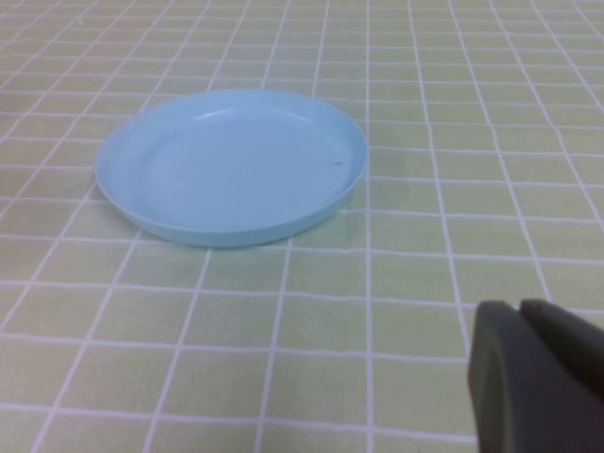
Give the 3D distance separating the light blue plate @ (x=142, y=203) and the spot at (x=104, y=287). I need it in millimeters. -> 78 mm.
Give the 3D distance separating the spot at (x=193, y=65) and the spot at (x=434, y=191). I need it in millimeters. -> 303 mm.
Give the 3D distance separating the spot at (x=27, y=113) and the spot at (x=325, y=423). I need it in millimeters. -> 398 mm.
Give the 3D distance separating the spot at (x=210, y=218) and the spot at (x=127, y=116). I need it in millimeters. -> 177 mm.
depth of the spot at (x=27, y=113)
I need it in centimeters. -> 51 cm.
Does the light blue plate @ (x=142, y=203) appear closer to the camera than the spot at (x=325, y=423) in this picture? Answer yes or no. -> No.
